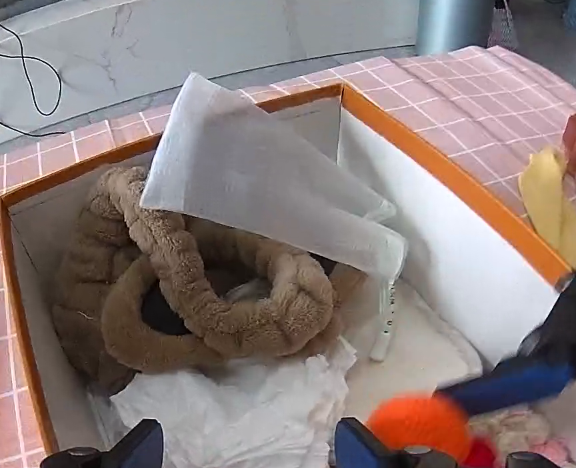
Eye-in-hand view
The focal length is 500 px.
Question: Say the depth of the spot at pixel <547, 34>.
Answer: 191.9 centimetres

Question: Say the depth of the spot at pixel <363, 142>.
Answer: 29.8 centimetres

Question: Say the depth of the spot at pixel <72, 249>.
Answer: 24.8 centimetres

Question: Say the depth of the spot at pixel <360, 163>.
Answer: 31.1 centimetres

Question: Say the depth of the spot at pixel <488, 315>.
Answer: 24.6 centimetres

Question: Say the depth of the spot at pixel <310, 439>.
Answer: 19.8 centimetres

